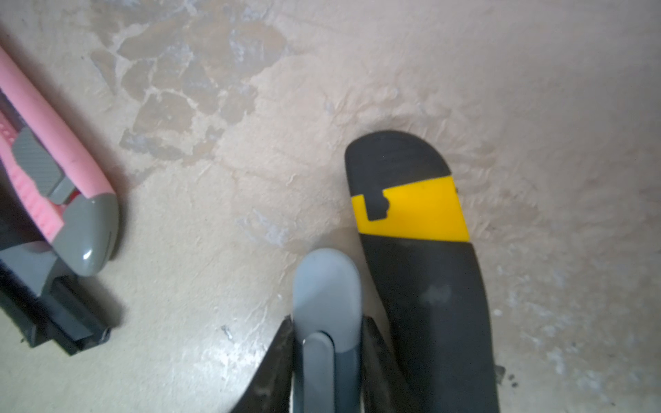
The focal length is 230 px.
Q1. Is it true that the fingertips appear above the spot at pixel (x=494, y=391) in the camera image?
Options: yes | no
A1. yes

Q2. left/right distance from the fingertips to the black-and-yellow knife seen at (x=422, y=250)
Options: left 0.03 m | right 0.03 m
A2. right 0.03 m

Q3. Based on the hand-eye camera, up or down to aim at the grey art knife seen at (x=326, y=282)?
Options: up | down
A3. up

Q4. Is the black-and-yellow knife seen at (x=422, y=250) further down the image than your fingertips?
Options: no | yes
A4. no

